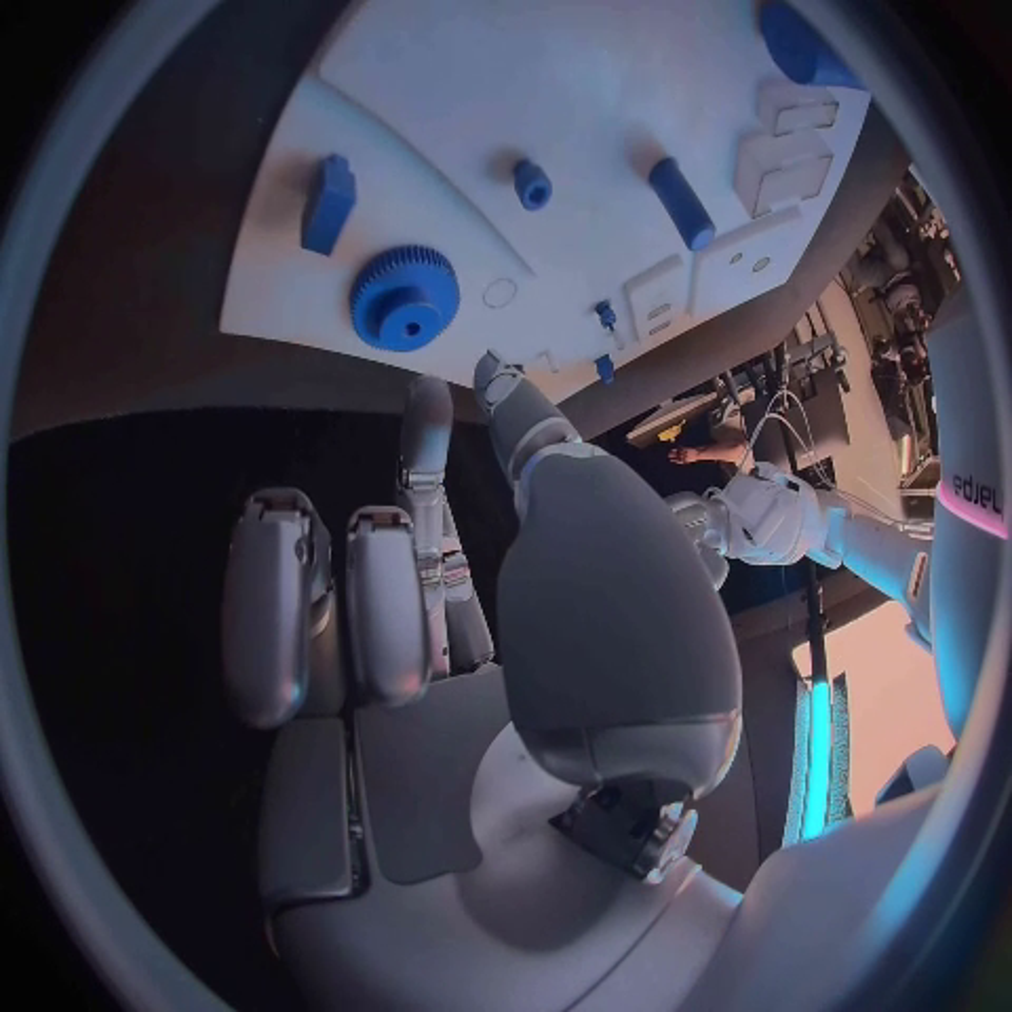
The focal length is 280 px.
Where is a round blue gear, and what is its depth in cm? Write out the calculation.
Pixel: (405, 296)
Edge pixels: (404, 247), (404, 351)
Size in pixels = 351 − 247 = 104 px
True size ≈ 4.7 cm
Depth = focal length × true size ÷ size in pixels = 280 × 4.7 ÷ 104 = 12.7 cm
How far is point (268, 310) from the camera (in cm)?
10.3
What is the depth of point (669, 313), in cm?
22.7
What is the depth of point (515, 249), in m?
0.125
